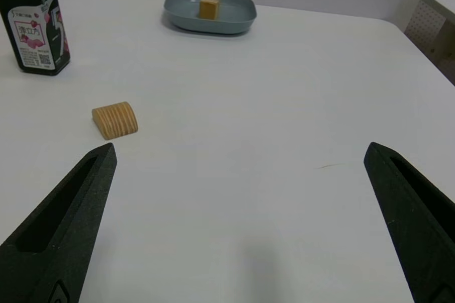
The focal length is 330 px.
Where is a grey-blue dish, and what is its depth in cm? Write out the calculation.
Position in the image: (230, 13)
Edges: (164, 7), (256, 15)
Size in pixels = √((256 − 164)² + (15 − 7)²) = 92 px
Physical size ≈ 13.9 cm
Depth = focal length × physical size / size in pixels = 330 × 13.9 / 92 = 49.9 cm
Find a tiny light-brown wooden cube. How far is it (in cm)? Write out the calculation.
Position in the image: (113, 116)
Edges: (97, 125), (134, 114)
Size in pixels = √((134 − 97)² + (125 − 114)²) = 39 px
Physical size ≈ 3.2 cm
Depth = focal length × physical size / size in pixels = 330 × 3.2 / 39 = 27.1 cm
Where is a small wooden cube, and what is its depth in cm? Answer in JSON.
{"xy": [209, 3], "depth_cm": 47.4}
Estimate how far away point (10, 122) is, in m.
0.284
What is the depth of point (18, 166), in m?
0.248
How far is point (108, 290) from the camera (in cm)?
18.6
